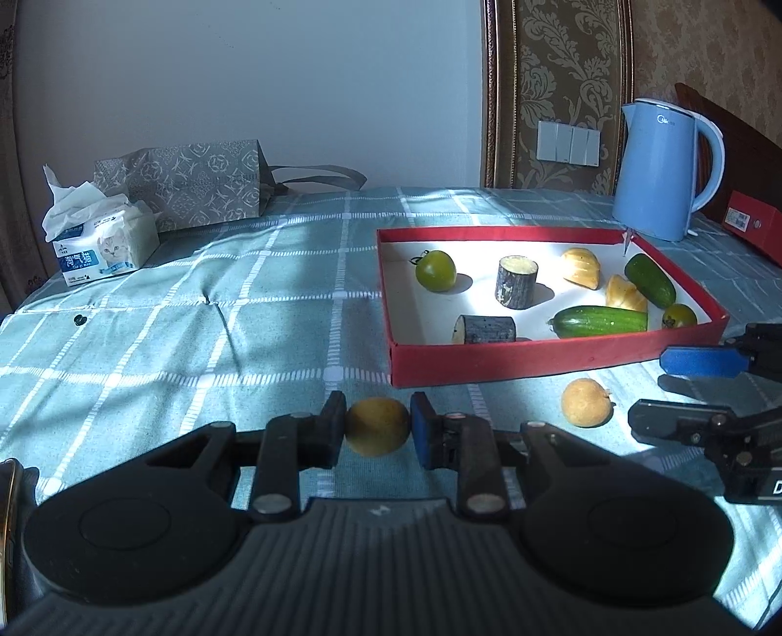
1. Compute the position of the blue kettle relative to the camera in centimetres. Axis convention: x right, y down, z forward.
(44.7, -17.9, 44.5)
2. Give the position of the white tissue pack in the camera frame (x right, y down, z forward), in centimetres.
(-34.3, -9.2, 34.1)
